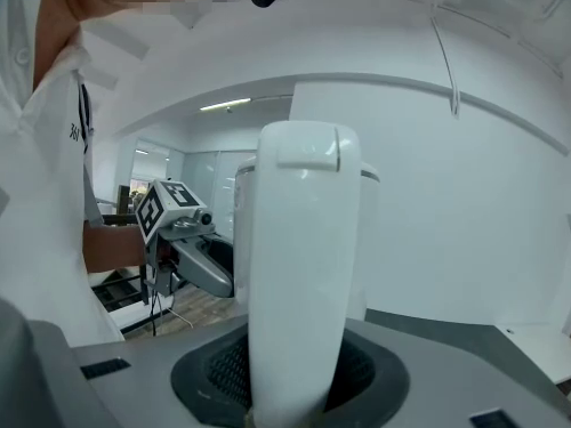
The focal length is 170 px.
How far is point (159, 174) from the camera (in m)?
3.64
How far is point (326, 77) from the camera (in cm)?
87.8
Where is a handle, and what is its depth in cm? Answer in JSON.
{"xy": [295, 277], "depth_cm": 6.2}
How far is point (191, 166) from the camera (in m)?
3.80
